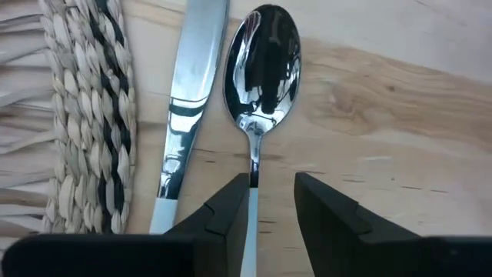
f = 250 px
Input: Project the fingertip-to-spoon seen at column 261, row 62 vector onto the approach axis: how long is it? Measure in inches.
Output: about 0.9 in
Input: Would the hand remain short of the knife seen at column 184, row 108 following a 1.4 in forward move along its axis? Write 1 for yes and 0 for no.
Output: 0
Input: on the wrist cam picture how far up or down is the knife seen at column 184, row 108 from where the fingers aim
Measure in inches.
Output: 1.2 in up
